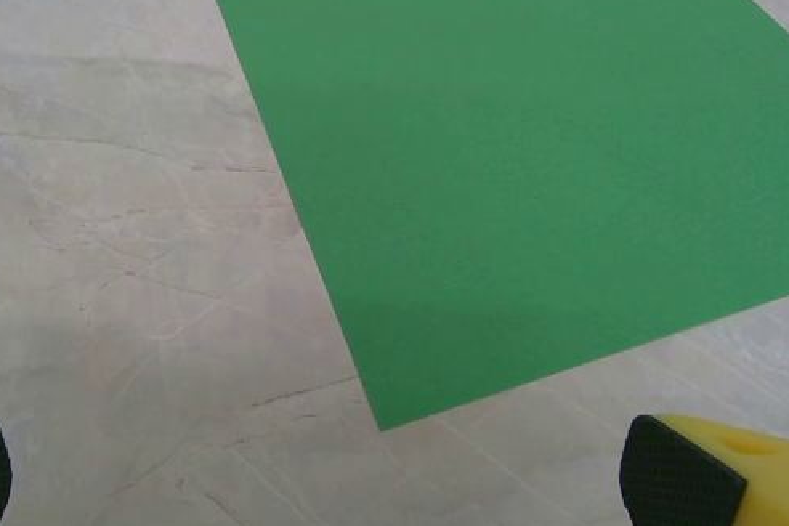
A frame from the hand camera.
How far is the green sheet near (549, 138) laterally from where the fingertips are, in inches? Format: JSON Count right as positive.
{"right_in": 2.9}
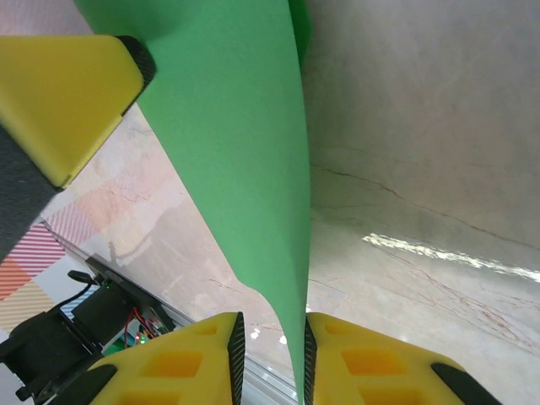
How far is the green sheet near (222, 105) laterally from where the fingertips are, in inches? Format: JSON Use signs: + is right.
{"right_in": -0.6}
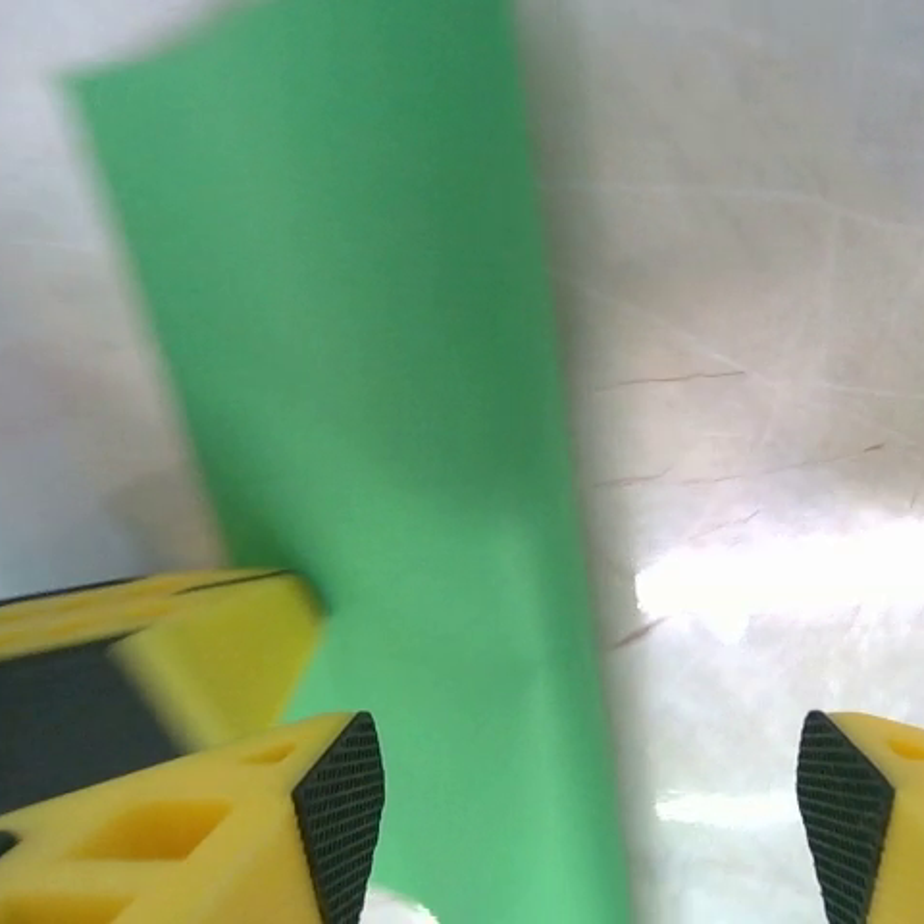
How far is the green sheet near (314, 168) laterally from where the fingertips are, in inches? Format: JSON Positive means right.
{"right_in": -1.7}
